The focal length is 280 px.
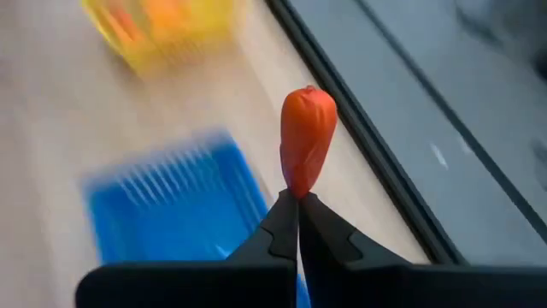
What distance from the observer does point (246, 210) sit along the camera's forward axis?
0.804ft

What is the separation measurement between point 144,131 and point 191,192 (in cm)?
8.8

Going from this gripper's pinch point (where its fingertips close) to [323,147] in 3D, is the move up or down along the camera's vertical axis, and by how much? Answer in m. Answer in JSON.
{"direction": "up", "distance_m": 0.021}

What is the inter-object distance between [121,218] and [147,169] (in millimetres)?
44

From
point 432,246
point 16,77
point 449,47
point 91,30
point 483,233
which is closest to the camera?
point 432,246

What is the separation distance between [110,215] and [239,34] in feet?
0.856

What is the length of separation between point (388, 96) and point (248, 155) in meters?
1.341

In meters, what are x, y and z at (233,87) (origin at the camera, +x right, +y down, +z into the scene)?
(-0.047, -0.078, 0.318)

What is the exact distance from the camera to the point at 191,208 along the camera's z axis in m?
0.252

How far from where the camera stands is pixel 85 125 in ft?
0.899

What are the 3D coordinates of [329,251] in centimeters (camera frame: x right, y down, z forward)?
(1.3, 2.3, 6.8)

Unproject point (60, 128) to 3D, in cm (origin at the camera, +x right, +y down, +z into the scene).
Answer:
(-21.1, -2.6, 26.9)

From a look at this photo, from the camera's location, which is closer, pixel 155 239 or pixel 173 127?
pixel 155 239

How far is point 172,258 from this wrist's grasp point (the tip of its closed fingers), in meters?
0.170

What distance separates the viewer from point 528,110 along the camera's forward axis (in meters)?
1.531

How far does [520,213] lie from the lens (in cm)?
124.3

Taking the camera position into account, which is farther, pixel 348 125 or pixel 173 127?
pixel 348 125

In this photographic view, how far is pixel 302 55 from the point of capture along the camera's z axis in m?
0.352

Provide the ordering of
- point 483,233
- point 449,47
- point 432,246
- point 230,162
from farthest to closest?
point 449,47 → point 483,233 → point 432,246 → point 230,162

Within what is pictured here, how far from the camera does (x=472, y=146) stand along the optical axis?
1367mm

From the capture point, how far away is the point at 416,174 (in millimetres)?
1247

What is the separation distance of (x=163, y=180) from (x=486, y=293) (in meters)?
0.216

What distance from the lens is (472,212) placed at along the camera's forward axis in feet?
3.960

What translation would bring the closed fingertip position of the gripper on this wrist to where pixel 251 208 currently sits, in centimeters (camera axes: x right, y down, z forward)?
(-3.0, 2.6, 12.5)

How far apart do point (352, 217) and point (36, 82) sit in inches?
13.91

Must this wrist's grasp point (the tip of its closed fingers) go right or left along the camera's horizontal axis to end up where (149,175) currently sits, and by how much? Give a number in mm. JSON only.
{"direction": "left", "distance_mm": 105}

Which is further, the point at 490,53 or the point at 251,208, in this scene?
the point at 490,53
